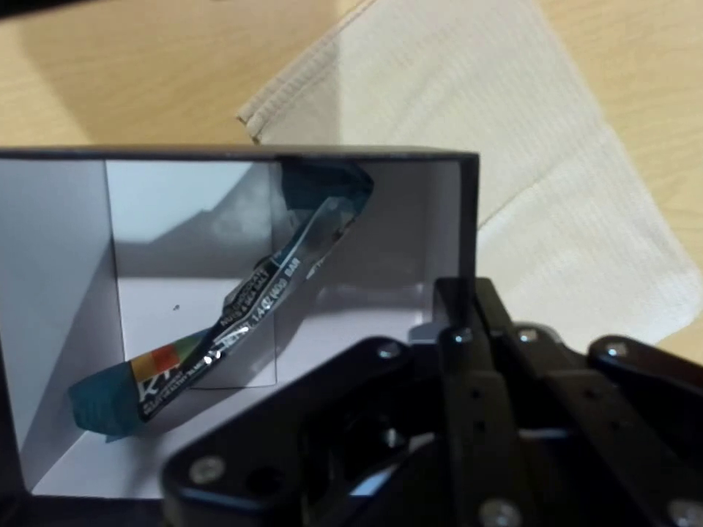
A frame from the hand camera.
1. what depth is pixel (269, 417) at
9.8 centimeters.
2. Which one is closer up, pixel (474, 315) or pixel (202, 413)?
Pixel (474, 315).
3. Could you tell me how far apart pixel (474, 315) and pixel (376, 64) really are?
28.4 centimeters.
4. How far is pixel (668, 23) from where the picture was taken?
38.6 centimeters.
